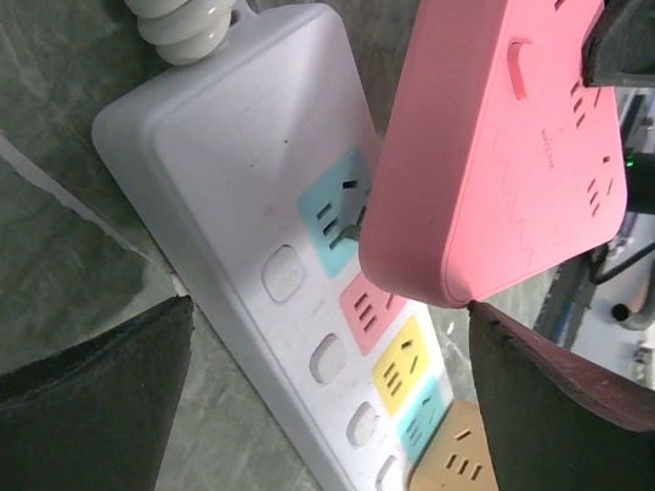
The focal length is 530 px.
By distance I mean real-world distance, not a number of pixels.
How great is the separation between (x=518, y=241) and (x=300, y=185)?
0.228ft

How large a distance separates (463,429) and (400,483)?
40 millimetres

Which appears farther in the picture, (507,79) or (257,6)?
(257,6)

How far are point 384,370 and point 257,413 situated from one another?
5.4 cm

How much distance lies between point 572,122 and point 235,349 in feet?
0.45

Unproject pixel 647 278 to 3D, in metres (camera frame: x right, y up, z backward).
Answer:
(0.501, -0.052, -0.795)

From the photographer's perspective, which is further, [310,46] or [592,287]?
[592,287]

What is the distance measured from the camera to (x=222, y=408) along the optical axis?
0.638 ft

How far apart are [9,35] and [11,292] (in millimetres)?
62

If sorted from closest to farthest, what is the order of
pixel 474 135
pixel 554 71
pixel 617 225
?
pixel 474 135 → pixel 554 71 → pixel 617 225

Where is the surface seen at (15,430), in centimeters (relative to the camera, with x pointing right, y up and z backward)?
(-4.2, -2.5, -7.2)

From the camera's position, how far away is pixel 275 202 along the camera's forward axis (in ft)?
0.50

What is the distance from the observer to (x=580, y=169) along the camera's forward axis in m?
0.18

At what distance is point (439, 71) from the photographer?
0.14 metres

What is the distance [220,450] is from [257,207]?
0.10 meters

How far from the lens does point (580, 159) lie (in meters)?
0.18

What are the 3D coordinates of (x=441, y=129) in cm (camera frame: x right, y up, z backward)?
(3.1, 3.1, -13.8)

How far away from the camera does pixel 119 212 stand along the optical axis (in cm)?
15.2

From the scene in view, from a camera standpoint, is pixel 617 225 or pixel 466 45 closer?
pixel 466 45

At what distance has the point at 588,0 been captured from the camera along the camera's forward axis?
6.34 inches

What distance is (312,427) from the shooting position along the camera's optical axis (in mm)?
190

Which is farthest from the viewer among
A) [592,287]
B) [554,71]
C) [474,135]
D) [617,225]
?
[592,287]

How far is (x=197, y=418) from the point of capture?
187 mm
